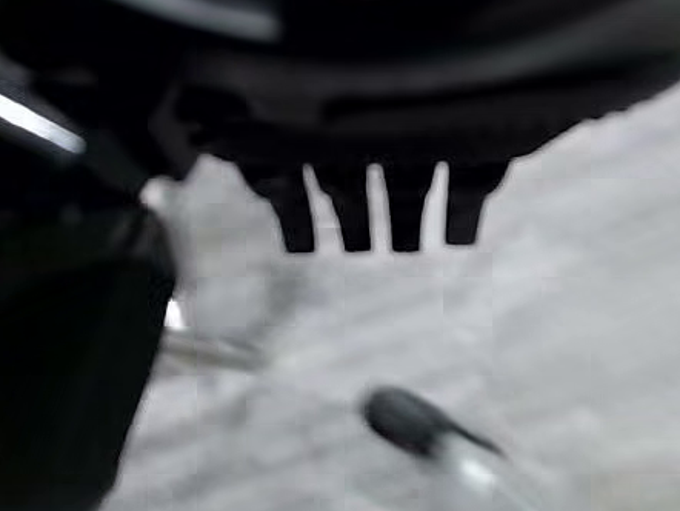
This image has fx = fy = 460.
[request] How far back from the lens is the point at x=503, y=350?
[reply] 572 millimetres
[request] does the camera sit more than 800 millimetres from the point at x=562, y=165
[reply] No
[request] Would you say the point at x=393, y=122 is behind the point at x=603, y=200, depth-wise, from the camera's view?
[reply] No
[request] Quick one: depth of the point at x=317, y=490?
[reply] 585 millimetres
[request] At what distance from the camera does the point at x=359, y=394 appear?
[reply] 601 millimetres
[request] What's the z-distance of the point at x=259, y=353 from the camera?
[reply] 626 millimetres
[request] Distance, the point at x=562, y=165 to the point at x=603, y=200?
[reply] 71 millimetres
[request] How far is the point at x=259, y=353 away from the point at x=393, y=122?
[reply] 589 millimetres
